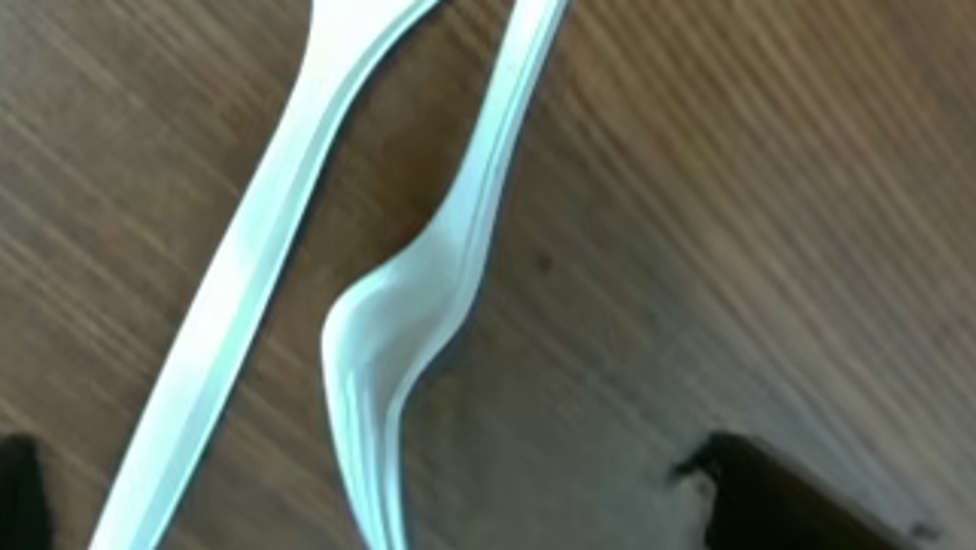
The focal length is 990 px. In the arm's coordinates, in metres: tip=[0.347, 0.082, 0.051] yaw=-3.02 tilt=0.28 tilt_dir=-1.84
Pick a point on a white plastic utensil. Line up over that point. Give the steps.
White plastic utensil: at (399, 314)
Going straight down, the gripper lands at: (335, 265)
Offset right in the picture ≈ 0.010 m
Offset up in the picture ≈ -0.007 m
Picture right, in the arm's axes = (cos(yaw), sin(yaw)) = (cos(-3.02), sin(-3.02)) = (-0.993, -0.121)
Picture up, in the arm's axes = (-sin(yaw), cos(yaw)) = (0.121, -0.993)
Move = offset right × picture right + offset up × picture up = 0.010 × (-0.993, -0.121) + (-0.007) × (0.121, -0.993) = (-0.011, 0.006) m
Goal = tip + move = (0.347, 0.082) + (-0.011, 0.006) = (0.336, 0.088) m
Length of the move = √((-0.011)² + 0.006²) = 0.013 m
Lined up before moving (within 0.02 m)? 0.013 < 0.02, so yes
